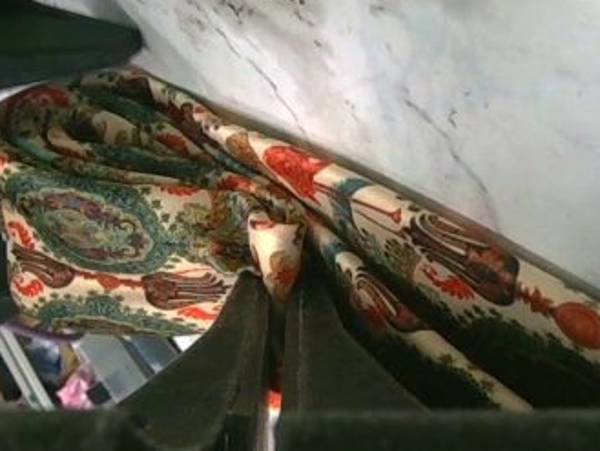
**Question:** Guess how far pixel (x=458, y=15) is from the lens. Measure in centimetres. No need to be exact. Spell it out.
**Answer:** eight centimetres

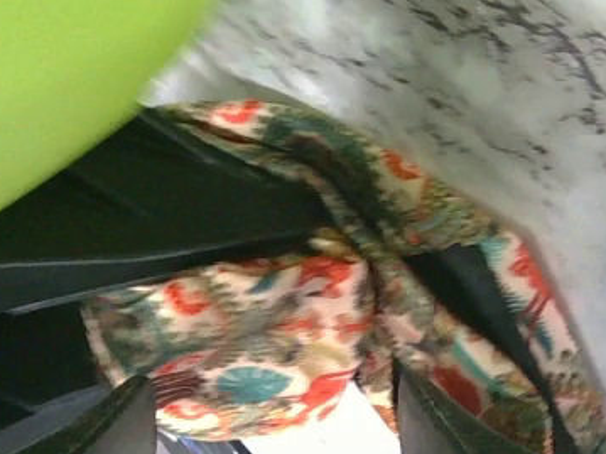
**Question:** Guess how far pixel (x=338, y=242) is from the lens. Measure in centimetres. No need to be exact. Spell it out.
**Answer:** fourteen centimetres

